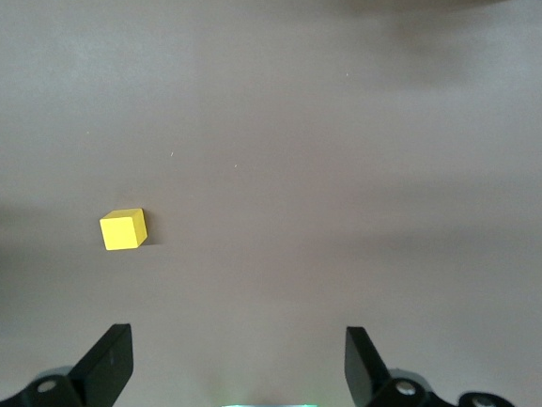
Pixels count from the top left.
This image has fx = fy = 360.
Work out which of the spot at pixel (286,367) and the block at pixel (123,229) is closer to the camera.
the block at pixel (123,229)
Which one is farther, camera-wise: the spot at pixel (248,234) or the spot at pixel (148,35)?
the spot at pixel (248,234)
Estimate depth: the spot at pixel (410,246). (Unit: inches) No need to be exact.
23 inches
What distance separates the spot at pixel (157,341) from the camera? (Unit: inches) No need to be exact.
25 inches
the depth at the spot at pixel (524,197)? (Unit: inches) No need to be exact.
22 inches
